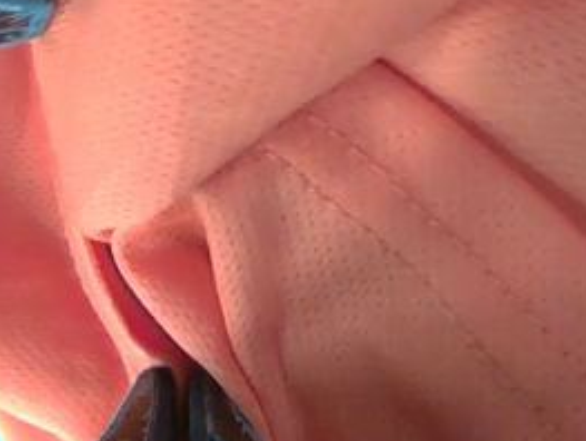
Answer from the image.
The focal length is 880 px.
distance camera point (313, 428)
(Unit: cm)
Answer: 12 centimetres
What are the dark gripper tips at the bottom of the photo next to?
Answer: The dark gripper tips are next to a fold in the fabric.
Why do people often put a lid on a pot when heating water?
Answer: A lid keeps the heat in, so the water boils sooner.
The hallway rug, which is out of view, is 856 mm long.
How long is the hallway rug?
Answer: The hallway rug is 856 mm long.
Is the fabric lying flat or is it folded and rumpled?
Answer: Folded and rumpled
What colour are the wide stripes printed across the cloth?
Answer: The cloth has no wide stripes; it is a plain orange-pink with a pattern of tiny dimples.
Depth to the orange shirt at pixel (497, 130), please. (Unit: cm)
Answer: 10 centimetres
